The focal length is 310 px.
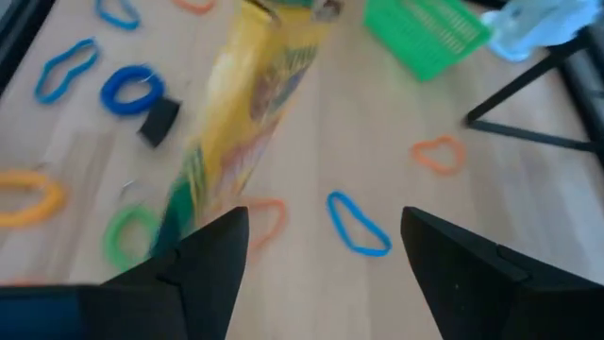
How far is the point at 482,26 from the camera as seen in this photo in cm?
40.8

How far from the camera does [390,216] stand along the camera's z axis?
311mm

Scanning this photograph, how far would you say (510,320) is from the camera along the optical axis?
61 millimetres

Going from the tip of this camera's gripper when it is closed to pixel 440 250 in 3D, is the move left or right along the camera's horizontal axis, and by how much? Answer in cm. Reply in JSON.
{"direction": "right", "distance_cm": 2.7}

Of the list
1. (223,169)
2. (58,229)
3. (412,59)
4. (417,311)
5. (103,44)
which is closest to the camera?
(223,169)

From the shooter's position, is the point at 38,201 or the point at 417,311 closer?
the point at 38,201

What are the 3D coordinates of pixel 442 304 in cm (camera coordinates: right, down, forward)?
(3.9, 3.7, 8.4)

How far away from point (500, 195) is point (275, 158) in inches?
10.75

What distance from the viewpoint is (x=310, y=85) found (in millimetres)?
356

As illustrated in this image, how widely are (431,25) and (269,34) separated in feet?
1.46

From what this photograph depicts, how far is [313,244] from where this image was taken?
277mm

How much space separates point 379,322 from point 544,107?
0.42 meters

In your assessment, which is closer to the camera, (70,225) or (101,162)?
(70,225)

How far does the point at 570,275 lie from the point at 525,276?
0.035 ft

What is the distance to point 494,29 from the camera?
503 millimetres

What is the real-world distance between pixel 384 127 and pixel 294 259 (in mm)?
187

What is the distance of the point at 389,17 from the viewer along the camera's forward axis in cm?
38.8

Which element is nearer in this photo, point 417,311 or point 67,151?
point 67,151

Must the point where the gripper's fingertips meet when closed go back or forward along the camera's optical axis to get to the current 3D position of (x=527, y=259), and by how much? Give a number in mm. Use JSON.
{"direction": "back", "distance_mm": 41}

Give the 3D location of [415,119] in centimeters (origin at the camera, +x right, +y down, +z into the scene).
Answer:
(14.2, -6.1, 37.9)

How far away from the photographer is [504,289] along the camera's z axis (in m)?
0.06

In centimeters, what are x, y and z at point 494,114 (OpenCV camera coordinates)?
(26.8, -7.5, 42.3)

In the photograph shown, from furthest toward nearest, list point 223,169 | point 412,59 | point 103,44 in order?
point 412,59 → point 103,44 → point 223,169

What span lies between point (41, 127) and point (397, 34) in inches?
15.58

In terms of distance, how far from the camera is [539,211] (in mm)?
370

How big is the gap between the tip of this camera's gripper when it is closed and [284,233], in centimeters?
17.1

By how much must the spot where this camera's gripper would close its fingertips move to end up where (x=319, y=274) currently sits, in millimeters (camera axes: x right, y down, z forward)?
(5, 73, 158)
